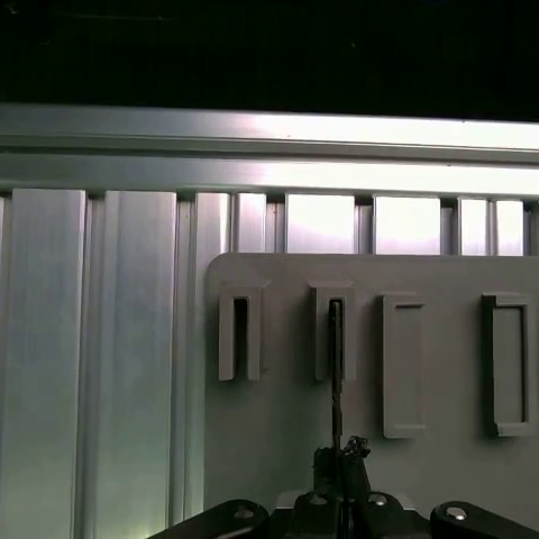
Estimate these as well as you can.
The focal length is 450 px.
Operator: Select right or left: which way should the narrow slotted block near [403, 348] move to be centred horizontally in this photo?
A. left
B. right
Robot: A
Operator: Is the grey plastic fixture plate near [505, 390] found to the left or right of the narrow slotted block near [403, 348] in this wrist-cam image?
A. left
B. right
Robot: B
